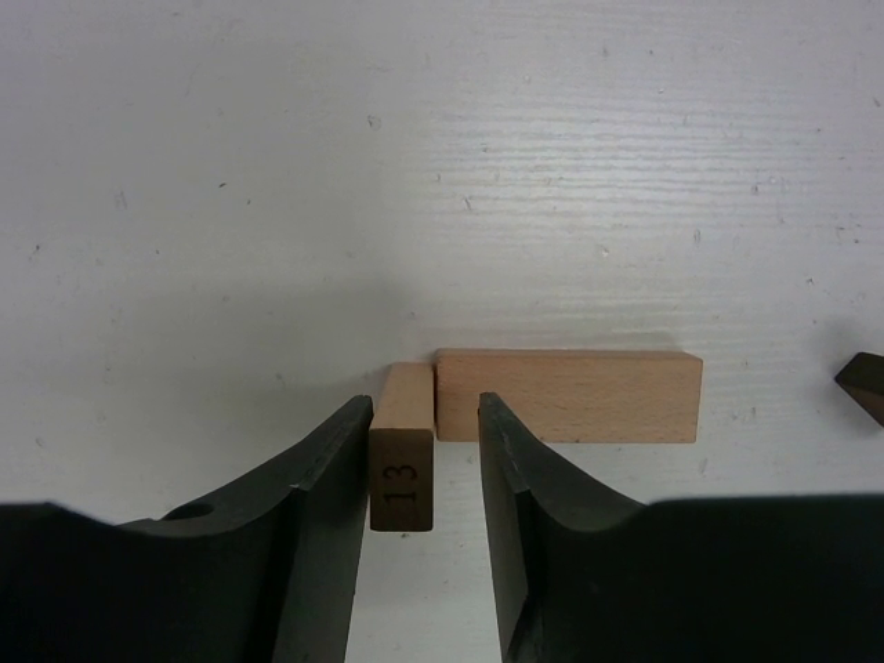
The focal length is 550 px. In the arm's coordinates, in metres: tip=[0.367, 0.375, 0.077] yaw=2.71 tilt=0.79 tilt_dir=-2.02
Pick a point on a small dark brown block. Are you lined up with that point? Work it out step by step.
Small dark brown block: pixel (861, 379)
Spot straight below the gripper: (425, 406)
Error right in the image ~ 0.153 m
Error up in the image ~ -0.002 m
Image right, in the arm's axes = (cos(yaw), sin(yaw)) = (cos(2.71), sin(2.71)) = (-0.908, 0.418)
Image up, in the arm's axes = (-sin(yaw), cos(yaw)) = (-0.418, -0.908)
Move = error right * image right + error up * image up = 0.153 * (-0.908, 0.418) + (-0.002) * (-0.418, -0.908) = (-0.138, 0.066) m
Target = tip + move = (0.367, 0.375) + (-0.138, 0.066) = (0.229, 0.441) m
Length of the move = sqrt((-0.138)**2 + 0.066**2) = 0.153 m
Lined up (within 0.02 m)? 0.153 >= 0.02, so no
